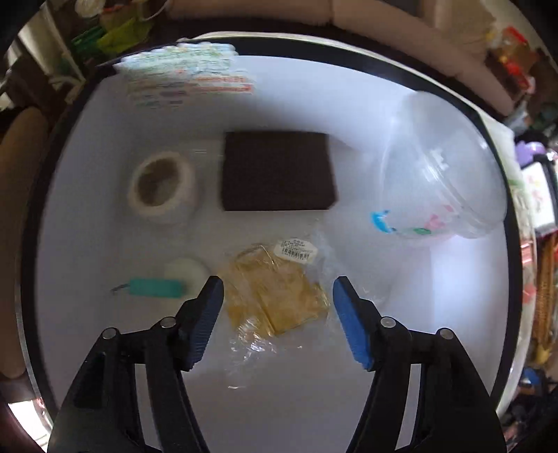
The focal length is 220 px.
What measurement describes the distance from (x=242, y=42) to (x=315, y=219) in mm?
159

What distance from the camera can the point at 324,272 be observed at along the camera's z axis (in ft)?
0.606

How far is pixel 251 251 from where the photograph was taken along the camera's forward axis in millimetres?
177

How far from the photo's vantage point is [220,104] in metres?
0.156

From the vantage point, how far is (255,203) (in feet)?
0.579

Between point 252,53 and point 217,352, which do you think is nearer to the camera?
point 252,53

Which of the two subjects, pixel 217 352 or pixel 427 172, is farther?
pixel 217 352

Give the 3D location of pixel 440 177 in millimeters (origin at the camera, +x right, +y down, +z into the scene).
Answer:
(88, -26, 89)

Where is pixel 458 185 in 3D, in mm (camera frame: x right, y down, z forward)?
(108, -24, 92)

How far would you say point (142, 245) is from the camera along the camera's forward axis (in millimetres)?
172

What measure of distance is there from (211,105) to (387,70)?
141 millimetres

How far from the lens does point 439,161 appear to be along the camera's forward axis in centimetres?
9.4

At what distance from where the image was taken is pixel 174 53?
102 millimetres

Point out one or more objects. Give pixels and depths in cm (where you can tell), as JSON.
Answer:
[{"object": "printed packet", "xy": [188, 77], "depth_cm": 12.4}, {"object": "clear plastic bag", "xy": [279, 296]}, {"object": "clear cup", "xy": [439, 174]}, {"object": "tape roll", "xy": [160, 188], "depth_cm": 16.7}, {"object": "black storage box", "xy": [279, 171], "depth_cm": 17.8}]

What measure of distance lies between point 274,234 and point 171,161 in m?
0.111

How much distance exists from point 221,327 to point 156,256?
3.34 inches

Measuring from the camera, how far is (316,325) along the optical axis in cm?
17.3
